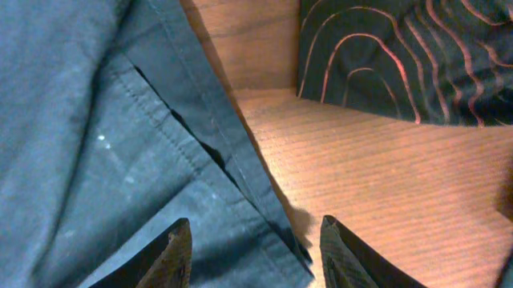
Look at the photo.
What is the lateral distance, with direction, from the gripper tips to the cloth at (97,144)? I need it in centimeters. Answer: 9.6 centimeters left
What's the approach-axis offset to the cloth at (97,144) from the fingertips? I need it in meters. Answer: Approx. 0.071 meters
